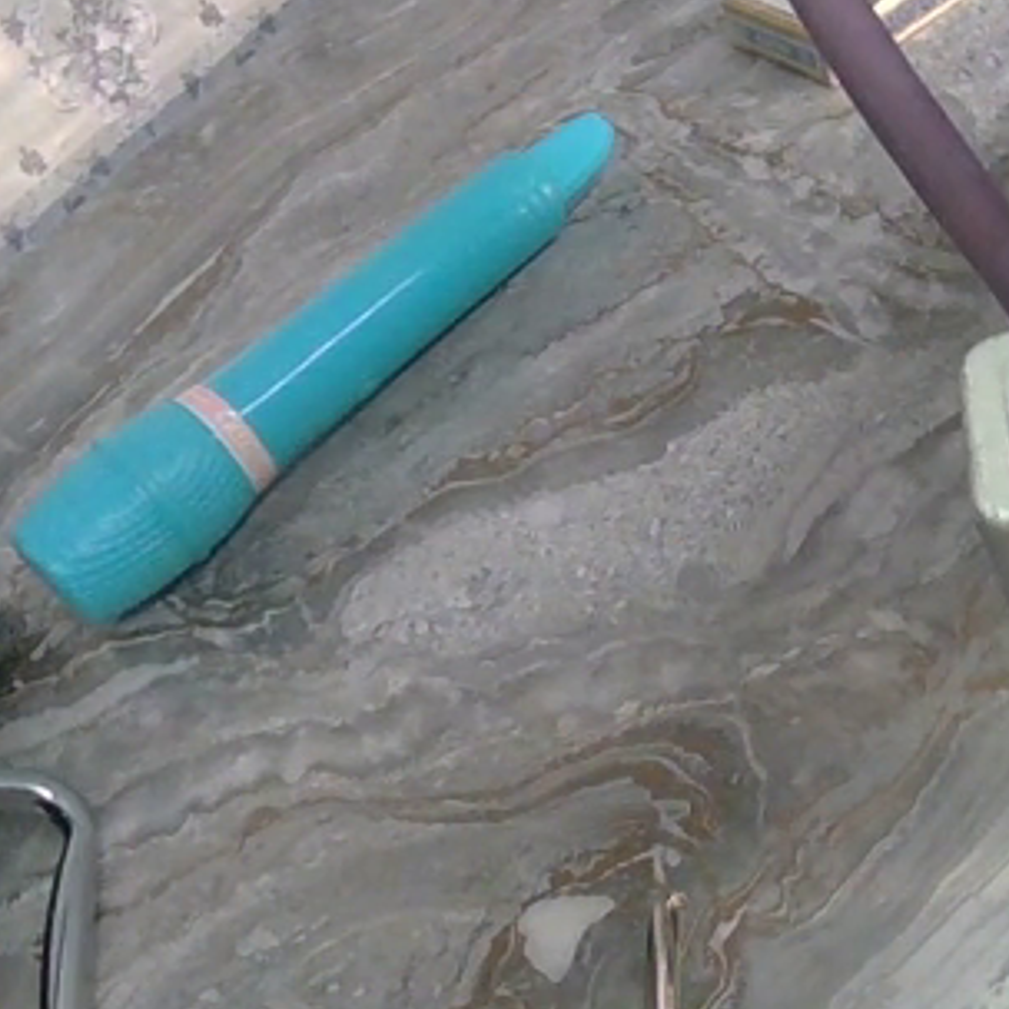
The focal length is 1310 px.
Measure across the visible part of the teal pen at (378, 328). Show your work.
Actual size ≈ 22.8 cm
Endpoints: (44, 580), (610, 155)
Apparent size = √((610 - 44)² + (580 - 155)²) = 708 px
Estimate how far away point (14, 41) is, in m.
0.552
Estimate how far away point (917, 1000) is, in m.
0.253
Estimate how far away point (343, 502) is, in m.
0.392
